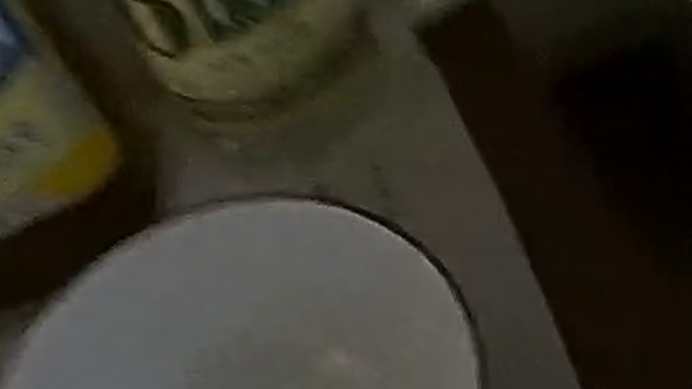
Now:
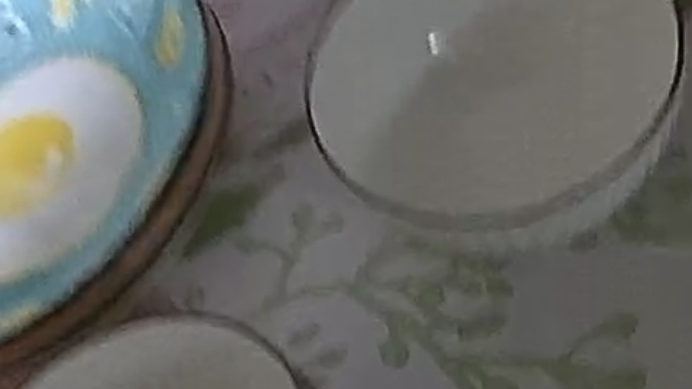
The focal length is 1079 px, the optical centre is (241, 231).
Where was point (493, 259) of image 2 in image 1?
out of view
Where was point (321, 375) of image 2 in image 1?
out of view
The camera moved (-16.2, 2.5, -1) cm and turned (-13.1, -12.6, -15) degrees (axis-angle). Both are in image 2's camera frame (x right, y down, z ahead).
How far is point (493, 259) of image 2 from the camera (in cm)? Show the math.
Match in image 1: out of view, so can't triangulate
Depth by eye ≈ 34.1 cm
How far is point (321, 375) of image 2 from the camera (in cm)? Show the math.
Match in image 1: out of view, so can't triangulate
Depth by eye ≈ 34.8 cm
